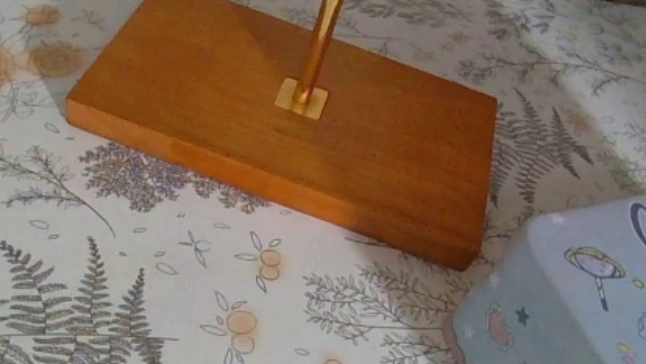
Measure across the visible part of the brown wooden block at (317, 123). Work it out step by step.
Physical size ≈ 20.9 cm
Edge pixels: (109, 45), (487, 188)
Apparent size = √((487 - 109)² + (188 - 45)²) = 404 px
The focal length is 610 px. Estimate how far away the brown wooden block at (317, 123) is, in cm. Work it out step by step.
Depth = focal length × physical size / apparent size = 610 × 20.9 / 404 = 31.6 cm
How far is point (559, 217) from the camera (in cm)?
22.4
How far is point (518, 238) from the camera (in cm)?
22.1
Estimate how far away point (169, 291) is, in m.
0.264
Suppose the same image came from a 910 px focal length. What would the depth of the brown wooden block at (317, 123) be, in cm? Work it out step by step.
Depth = focal length × physical size / apparent size = 910 × 20.9 / 404 = 47.1 cm
